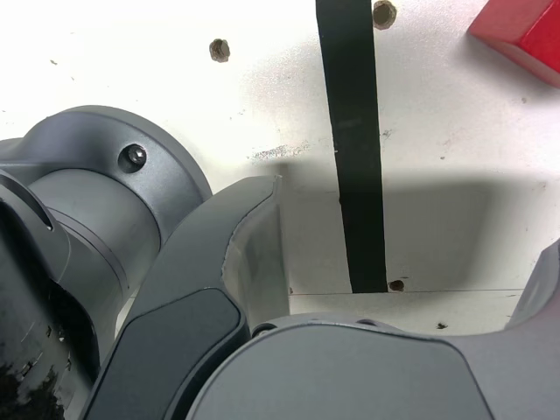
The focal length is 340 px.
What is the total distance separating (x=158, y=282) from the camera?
0.079 m

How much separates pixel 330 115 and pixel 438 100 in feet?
0.143

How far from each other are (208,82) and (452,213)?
0.128 meters

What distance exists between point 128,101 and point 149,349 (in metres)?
0.127

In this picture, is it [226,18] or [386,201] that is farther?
[386,201]

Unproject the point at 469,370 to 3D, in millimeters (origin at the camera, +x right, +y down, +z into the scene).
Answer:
(29, 24, 52)

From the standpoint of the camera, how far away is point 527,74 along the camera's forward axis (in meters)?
0.127

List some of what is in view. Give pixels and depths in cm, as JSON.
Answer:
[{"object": "red cube", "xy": [524, 33], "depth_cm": 8.9}, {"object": "straight black strip", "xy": [358, 157], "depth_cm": 15.5}]

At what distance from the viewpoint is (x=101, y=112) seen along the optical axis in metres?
0.152

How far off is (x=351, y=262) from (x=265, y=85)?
0.337ft

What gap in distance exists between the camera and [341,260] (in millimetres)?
188

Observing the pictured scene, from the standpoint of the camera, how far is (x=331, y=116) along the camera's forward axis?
147 mm

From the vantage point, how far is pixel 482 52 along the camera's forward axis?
0.125 m

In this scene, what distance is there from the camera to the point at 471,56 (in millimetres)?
127

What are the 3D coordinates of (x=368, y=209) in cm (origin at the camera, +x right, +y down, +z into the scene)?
(4.5, 0.0, 16.8)

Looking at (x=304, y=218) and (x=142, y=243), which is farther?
(x=304, y=218)

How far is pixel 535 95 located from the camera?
0.429ft
